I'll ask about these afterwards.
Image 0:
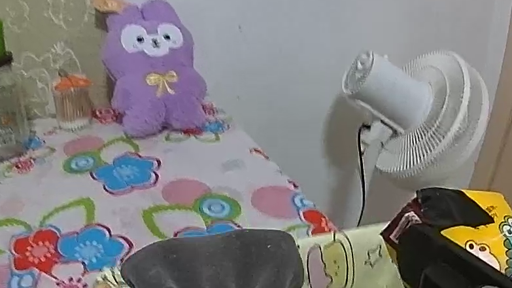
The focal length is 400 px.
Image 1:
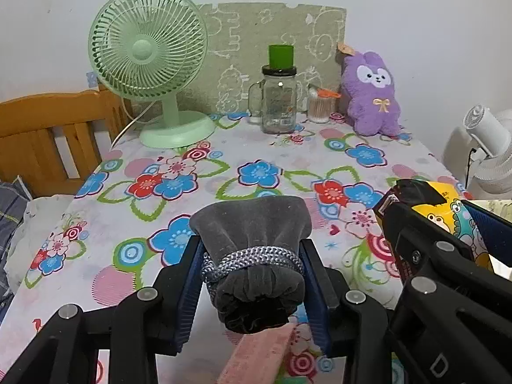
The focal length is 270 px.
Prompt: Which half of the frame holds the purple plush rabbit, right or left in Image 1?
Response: Right

